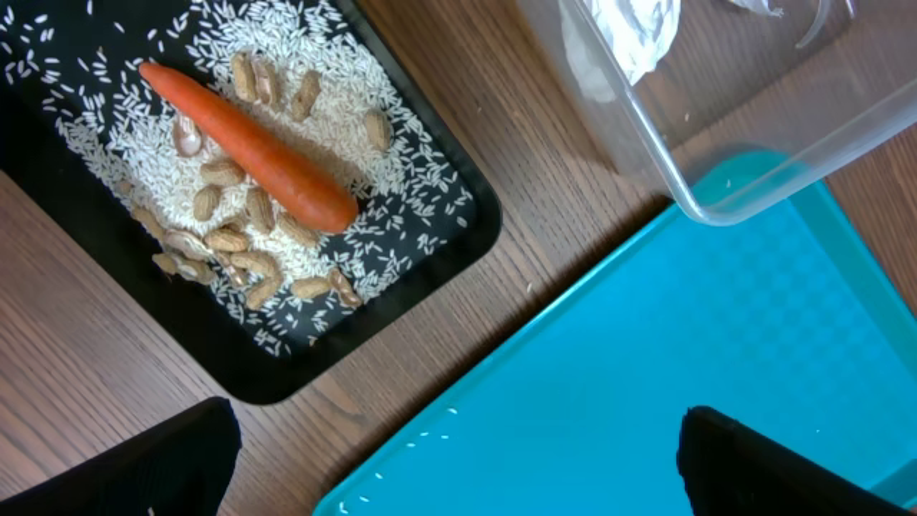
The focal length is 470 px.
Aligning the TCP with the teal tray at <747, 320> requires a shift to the right.
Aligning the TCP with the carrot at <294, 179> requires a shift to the left.
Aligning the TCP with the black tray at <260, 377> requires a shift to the left.
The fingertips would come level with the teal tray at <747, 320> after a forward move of 7.5 inches.
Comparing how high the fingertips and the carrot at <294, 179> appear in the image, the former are lower.
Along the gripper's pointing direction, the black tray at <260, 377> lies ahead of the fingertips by 6.0 inches.
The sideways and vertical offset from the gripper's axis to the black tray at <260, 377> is 4.8 inches to the left and 4.6 inches down.
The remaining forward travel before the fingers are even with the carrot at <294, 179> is 6.6 inches.
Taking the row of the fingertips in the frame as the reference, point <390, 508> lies below it.
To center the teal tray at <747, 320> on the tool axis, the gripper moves 7.6 inches to the right and 4.0 inches down.
